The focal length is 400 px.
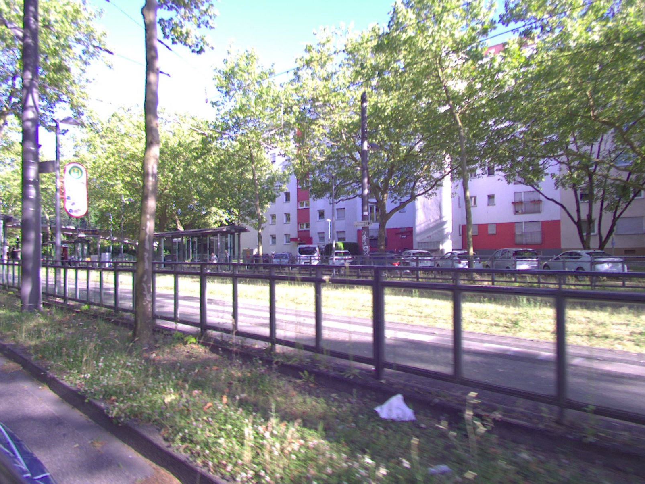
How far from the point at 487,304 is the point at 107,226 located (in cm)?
5360

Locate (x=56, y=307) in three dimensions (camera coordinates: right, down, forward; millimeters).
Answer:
(-5629, 1345, 8596)

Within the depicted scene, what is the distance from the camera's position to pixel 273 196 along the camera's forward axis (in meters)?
37.6

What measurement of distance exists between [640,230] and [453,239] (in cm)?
1448

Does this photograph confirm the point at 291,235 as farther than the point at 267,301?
Yes

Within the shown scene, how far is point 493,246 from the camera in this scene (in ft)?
126

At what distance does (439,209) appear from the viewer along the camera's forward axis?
3733cm

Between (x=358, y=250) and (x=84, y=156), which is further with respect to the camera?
(x=358, y=250)

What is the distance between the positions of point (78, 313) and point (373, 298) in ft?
24.4

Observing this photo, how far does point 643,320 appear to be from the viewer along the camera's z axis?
7.71 m

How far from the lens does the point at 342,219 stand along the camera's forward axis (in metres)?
49.0

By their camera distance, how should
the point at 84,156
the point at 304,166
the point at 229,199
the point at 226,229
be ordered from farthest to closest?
1. the point at 229,199
2. the point at 84,156
3. the point at 304,166
4. the point at 226,229

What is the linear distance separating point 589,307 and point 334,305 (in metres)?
6.17

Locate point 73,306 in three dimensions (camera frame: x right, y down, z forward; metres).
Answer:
(-5.40, 1.35, 8.81)

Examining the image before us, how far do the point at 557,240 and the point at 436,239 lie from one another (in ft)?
33.9

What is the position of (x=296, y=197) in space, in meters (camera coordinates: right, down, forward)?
(-3.40, -5.74, 53.00)

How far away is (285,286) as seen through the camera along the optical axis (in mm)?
16456

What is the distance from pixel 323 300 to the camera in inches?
433

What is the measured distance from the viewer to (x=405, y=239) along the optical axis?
4397 cm

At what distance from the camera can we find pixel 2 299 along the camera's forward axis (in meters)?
11.2

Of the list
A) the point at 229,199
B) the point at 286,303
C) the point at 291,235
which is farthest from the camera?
the point at 291,235

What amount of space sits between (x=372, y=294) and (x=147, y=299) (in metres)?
6.78

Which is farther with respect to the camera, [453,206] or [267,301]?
[453,206]
